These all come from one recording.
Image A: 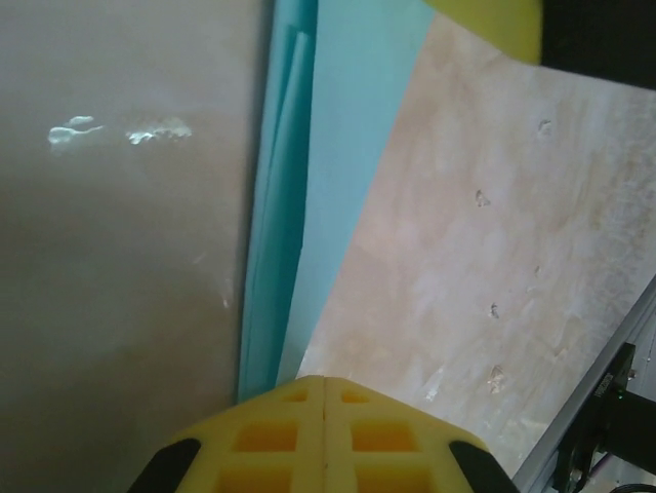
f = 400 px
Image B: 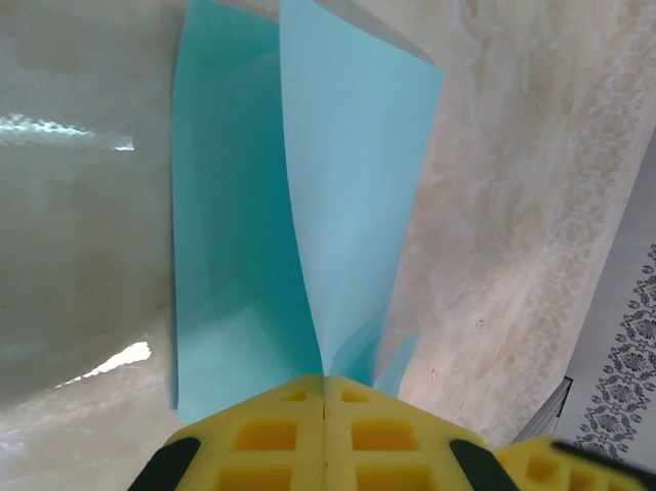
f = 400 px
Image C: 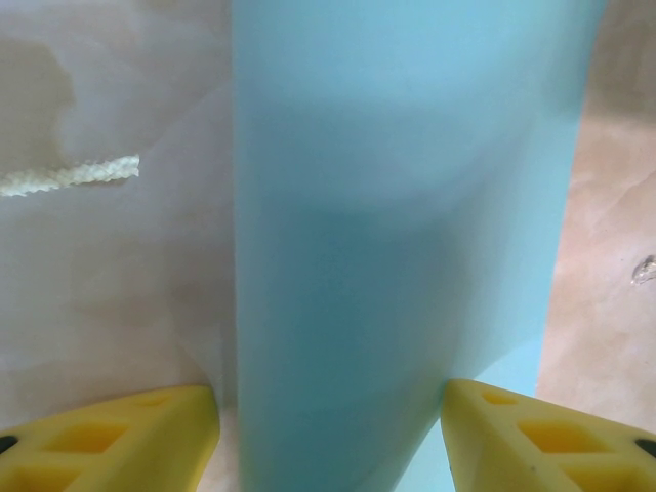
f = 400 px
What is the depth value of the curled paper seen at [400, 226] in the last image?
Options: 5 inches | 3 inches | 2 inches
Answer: 3 inches
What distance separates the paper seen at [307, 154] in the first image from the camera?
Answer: 3 inches
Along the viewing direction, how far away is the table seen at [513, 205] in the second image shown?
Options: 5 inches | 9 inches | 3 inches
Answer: 9 inches
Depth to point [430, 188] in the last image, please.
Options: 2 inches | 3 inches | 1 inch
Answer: 3 inches
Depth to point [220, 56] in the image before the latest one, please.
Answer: 3 inches
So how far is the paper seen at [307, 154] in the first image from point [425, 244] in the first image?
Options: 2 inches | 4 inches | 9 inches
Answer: 2 inches
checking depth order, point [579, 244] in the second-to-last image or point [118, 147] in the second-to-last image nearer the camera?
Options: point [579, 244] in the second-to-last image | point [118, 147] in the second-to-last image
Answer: point [118, 147] in the second-to-last image
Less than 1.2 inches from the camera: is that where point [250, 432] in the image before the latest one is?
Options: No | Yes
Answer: No
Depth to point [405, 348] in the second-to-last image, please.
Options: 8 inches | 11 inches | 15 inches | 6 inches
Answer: 8 inches
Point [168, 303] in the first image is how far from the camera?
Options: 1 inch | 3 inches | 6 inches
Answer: 3 inches
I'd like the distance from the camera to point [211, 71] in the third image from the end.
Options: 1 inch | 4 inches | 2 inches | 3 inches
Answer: 3 inches
